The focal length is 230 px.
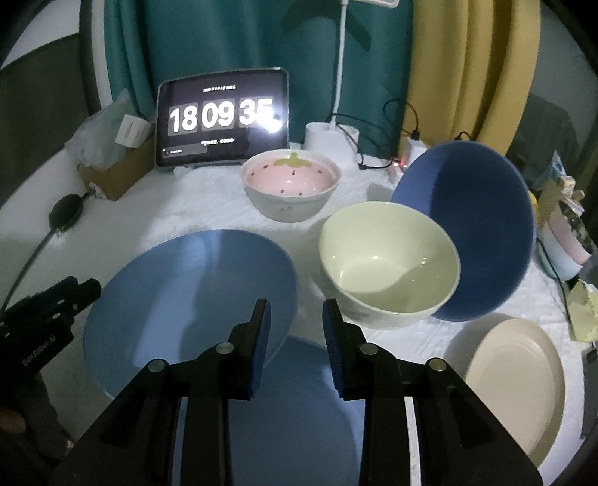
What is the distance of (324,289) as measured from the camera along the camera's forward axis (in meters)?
0.22

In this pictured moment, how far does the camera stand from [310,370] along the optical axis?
0.504 feet

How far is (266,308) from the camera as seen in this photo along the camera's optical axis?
0.11 metres

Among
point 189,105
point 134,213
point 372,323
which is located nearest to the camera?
point 372,323

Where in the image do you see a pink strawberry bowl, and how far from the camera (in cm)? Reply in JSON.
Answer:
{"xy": [292, 183], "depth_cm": 32.2}

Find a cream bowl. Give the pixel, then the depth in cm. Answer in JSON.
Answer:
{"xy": [389, 262], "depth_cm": 22.7}

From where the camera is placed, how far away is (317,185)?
30.6 centimetres

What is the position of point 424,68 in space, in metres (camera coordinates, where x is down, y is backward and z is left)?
(-0.296, -0.258, -0.216)

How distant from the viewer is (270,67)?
344 mm

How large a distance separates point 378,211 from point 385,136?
0.937 ft

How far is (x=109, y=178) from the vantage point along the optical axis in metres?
0.28

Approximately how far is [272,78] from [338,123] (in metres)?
0.14

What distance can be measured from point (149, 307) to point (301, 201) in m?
0.19

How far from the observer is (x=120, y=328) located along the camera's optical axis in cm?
15.1

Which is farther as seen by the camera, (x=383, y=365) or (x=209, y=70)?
(x=209, y=70)

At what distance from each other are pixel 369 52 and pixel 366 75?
49mm

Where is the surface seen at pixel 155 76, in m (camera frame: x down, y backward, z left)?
(-0.383, -0.347, 0.323)

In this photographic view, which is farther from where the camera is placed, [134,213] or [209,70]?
[209,70]

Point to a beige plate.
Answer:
[520,374]

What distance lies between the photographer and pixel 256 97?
0.34m

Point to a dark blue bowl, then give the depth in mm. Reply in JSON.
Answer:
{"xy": [478, 224], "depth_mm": 182}
